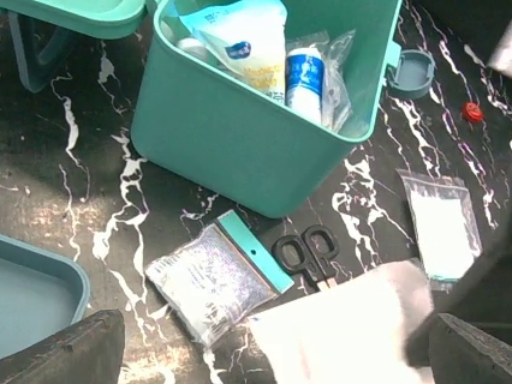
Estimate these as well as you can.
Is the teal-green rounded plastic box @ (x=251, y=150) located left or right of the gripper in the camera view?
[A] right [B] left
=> [B]
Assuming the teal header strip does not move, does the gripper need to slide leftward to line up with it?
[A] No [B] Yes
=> [B]
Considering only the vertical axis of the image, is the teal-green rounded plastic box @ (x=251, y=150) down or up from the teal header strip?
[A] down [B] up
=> [B]
